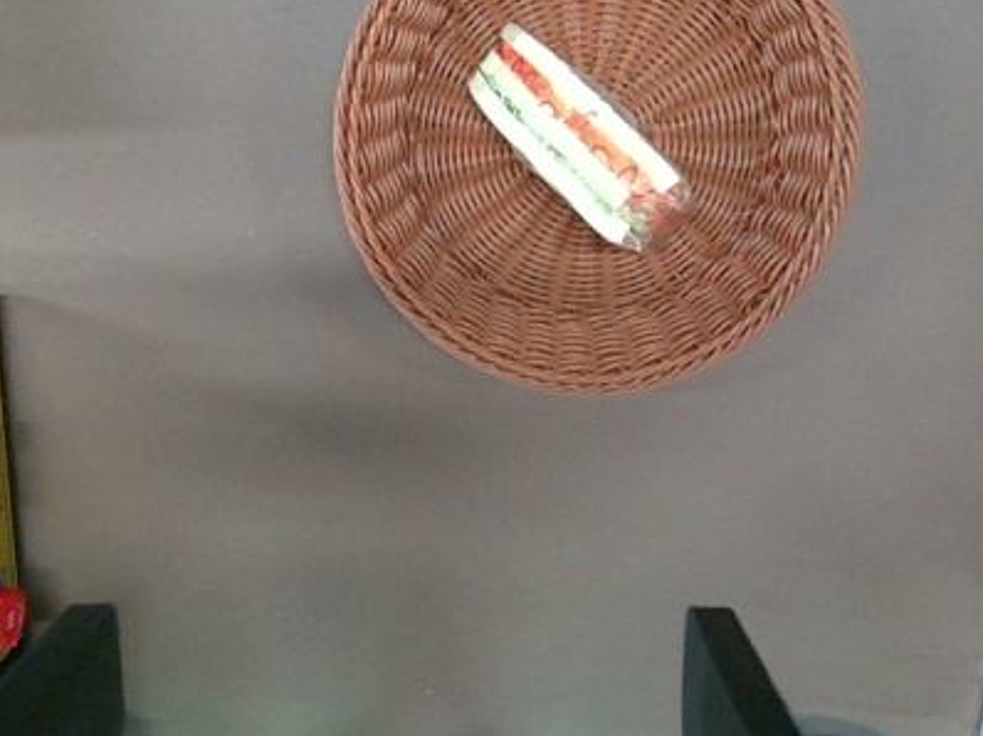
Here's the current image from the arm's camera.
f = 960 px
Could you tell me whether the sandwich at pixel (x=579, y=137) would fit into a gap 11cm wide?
Yes

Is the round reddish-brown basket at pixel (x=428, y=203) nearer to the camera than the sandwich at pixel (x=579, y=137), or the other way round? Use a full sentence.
Weighing the sandwich at pixel (x=579, y=137) against the round reddish-brown basket at pixel (x=428, y=203) for camera distance, the nearer is the sandwich.

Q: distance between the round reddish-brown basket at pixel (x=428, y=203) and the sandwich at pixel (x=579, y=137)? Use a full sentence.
In the real scene, the round reddish-brown basket at pixel (x=428, y=203) and the sandwich at pixel (x=579, y=137) are separated by 12.9cm, point to point.

